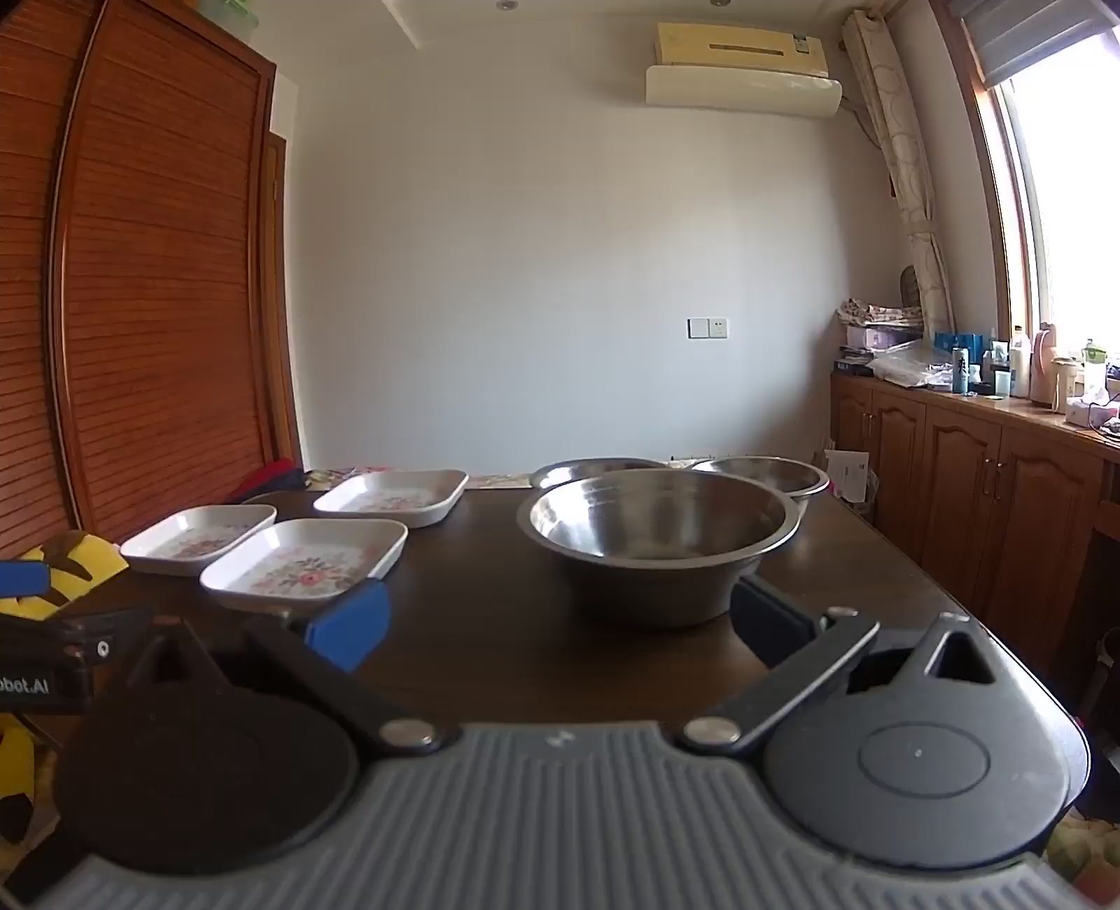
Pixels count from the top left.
larger camera distance the white floral dish @ x=200, y=535 or the large bowl @ x=678, y=570 = The white floral dish.
the white plastic container @ x=297, y=563 depth estimate = 37.1 cm.
true distance the large bowl @ x=678, y=570 to the white plastic container @ x=297, y=563 = 29.9 cm.
width of the large bowl @ x=678, y=570 = 12.2 cm.
